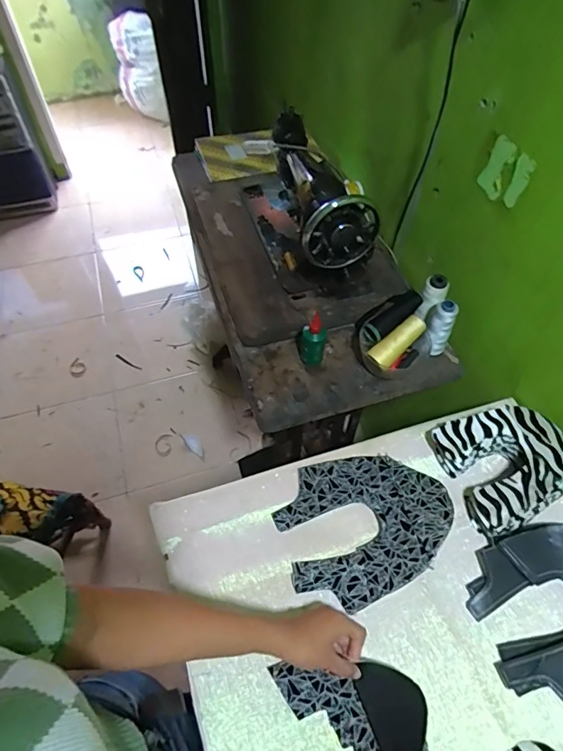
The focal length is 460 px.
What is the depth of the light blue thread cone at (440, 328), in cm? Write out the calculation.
Edges: (450, 300), (430, 355)
Physical size ≈ 10.4 cm
Size in pixels = sqrt((450 - 430)^2 + (355 - 300)^2) = 59 px
Distance from the camera = focal length * physical size / size in pixels = 460 * 10.4 / 59 = 81.1 cm
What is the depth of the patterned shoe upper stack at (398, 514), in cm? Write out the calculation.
Edges: (272, 519), (453, 519)
Physical size ≈ 25.6 cm
Size in pixels = 453 - 272 = 181 px
Distance from the camera = focal length * physical size / size in pixels = 460 * 25.6 / 181 = 65.1 cm
